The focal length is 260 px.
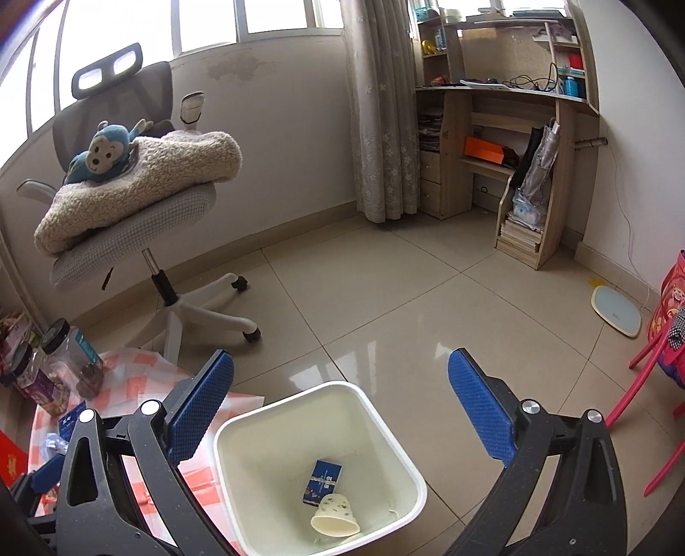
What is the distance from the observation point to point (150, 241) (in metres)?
0.427

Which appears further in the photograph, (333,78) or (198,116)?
(333,78)

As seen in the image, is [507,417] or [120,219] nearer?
[507,417]

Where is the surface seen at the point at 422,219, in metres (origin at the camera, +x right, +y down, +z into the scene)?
(0.435, -0.328, 1.364)

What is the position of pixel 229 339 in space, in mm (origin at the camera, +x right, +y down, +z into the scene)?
(-376, 199, 804)

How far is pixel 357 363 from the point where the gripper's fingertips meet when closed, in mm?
593

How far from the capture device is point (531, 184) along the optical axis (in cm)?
72.8

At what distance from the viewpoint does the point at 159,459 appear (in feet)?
0.142

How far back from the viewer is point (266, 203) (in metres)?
1.238

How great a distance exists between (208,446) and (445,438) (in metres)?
0.480

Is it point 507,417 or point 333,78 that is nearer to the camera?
point 507,417

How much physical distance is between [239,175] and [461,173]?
3.739ft

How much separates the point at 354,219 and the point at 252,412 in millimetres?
1261

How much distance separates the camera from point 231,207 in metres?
1.160

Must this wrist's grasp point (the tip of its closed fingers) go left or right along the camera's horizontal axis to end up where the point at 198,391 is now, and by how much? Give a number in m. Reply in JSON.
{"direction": "left", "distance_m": 0.052}

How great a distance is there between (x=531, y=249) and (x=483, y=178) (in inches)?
26.35

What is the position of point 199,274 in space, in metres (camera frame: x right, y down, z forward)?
(-0.720, -0.024, 1.195)

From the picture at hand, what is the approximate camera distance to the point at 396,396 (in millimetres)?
592

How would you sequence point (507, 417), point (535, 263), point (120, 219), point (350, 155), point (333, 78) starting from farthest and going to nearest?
point (350, 155)
point (333, 78)
point (535, 263)
point (120, 219)
point (507, 417)

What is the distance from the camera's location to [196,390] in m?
0.077

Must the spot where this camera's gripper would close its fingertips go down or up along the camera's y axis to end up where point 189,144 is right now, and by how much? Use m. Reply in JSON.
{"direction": "up", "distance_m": 0.321}

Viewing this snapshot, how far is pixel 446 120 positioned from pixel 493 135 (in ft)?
0.982

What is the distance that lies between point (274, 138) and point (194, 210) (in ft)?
2.681

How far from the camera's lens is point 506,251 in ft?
3.285

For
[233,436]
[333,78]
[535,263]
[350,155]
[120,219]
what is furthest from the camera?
[350,155]

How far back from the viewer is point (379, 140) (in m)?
1.047

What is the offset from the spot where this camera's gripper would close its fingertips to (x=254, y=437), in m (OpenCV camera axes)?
(-0.131, 0.197, 0.196)
